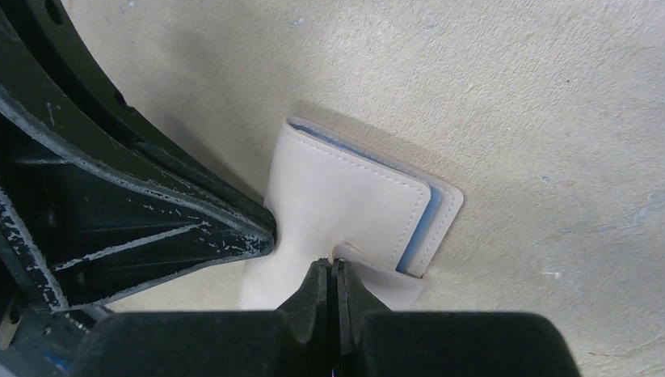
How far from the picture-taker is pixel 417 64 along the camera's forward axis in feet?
0.444

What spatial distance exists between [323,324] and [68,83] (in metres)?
0.108

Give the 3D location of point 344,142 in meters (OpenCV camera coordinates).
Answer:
(0.005, -0.020, 0.154)

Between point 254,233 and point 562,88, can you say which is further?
point 254,233

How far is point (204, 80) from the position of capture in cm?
17.3

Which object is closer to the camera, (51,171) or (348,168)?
(51,171)

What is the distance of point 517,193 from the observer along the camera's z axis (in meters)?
0.136

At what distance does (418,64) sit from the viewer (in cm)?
13.5

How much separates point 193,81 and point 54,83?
0.079m

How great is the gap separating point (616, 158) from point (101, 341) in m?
0.152

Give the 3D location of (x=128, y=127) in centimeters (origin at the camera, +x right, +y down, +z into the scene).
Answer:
(-7.2, -2.1, 12.4)

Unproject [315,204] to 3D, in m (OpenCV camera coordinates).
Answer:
(-0.007, 0.007, 0.153)

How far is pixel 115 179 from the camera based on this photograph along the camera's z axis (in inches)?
4.24

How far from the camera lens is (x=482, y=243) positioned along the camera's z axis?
14.6 cm

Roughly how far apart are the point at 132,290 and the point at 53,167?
0.056m

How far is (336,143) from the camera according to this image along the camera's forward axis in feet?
0.506

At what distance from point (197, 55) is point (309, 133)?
68 mm

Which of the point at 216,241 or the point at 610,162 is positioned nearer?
the point at 610,162

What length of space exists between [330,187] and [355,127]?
0.028 metres

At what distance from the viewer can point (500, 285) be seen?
149 mm

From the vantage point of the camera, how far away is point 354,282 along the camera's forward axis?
0.366 feet
